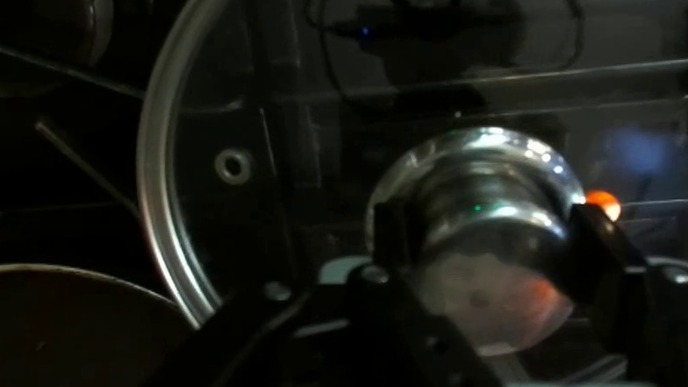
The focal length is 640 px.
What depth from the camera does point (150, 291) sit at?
0.279m

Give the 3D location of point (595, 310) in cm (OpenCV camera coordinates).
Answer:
(5.9, 2.7, 15.0)

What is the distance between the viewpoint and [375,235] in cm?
14.7

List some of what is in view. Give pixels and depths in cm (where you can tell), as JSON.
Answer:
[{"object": "pan", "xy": [27, 378], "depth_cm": 36.3}, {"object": "round glass lid", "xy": [230, 62]}]

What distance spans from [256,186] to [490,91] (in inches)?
2.96

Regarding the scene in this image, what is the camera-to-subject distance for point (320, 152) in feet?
0.634

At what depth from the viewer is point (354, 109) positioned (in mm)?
188

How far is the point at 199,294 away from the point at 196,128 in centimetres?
5.5

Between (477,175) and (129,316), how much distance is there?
23.6 centimetres

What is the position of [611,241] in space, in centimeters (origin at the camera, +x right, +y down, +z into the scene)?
(6.0, 1.1, 14.3)

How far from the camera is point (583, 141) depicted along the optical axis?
0.192m

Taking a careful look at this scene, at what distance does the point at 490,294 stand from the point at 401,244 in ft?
0.101

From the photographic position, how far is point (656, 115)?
7.31 inches

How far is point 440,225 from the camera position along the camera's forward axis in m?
0.151

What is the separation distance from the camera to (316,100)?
0.613 ft

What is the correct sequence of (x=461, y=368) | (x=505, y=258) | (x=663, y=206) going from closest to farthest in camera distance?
(x=461, y=368) < (x=505, y=258) < (x=663, y=206)

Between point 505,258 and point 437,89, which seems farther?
point 437,89

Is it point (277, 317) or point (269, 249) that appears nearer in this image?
point (277, 317)
